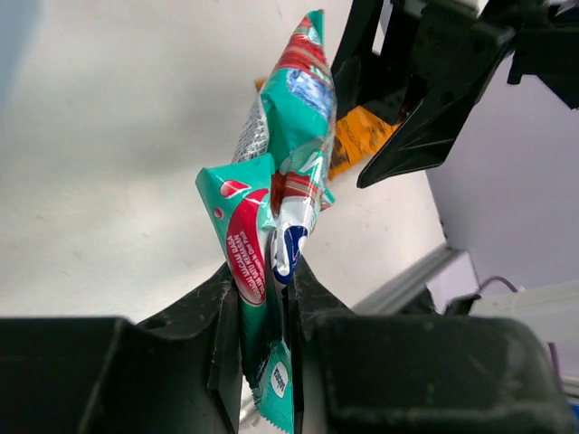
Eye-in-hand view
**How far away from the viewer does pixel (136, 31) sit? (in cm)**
about 40.3 centimeters

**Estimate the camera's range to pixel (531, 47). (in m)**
about 0.258 meters

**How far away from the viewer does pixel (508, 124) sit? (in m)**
about 0.651 meters

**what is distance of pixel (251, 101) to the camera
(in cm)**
about 49.0 centimeters

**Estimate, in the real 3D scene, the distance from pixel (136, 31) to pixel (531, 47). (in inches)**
about 15.4 inches

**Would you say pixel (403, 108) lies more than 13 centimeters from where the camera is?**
yes

